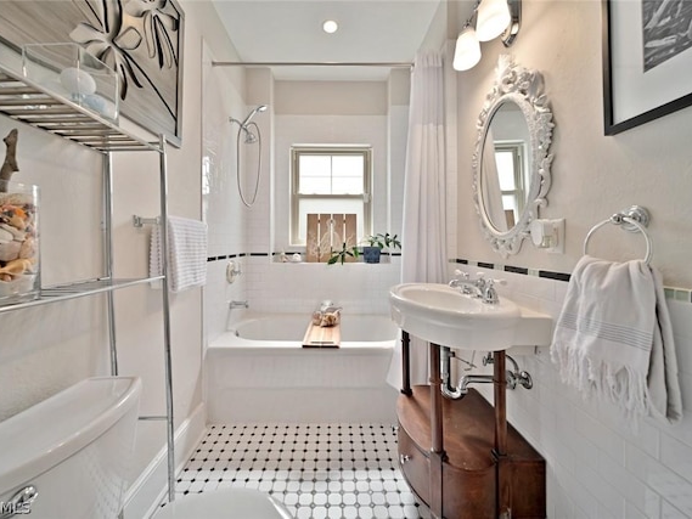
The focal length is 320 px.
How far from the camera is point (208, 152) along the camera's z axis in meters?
2.08

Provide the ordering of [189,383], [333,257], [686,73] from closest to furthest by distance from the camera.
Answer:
[686,73], [189,383], [333,257]

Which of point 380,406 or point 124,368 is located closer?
point 124,368

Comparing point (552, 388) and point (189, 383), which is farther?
point (189, 383)

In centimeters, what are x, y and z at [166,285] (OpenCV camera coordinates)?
(-69, 10, 119)

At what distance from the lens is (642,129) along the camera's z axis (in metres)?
0.89

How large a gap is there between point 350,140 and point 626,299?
8.70 ft

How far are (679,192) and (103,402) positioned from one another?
1541 mm

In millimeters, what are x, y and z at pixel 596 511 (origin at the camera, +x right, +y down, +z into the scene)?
(792, 799, 1047)

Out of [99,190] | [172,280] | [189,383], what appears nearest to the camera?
[99,190]

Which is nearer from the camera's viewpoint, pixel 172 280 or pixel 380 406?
pixel 172 280

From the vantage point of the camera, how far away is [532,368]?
137 cm

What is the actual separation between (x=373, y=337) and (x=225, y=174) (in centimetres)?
183

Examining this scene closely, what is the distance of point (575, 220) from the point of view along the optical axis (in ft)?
3.77

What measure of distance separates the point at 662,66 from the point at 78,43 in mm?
1660

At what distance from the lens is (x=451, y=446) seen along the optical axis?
1321 mm

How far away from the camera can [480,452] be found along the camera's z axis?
129 centimetres

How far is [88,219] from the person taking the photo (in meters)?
1.02

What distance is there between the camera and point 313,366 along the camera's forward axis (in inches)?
81.4

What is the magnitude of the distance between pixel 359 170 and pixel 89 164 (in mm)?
2459

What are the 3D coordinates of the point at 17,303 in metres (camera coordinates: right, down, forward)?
(-0.66, 0.09, 0.61)

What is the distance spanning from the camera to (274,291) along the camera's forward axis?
2.92 meters

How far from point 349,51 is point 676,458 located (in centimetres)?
296
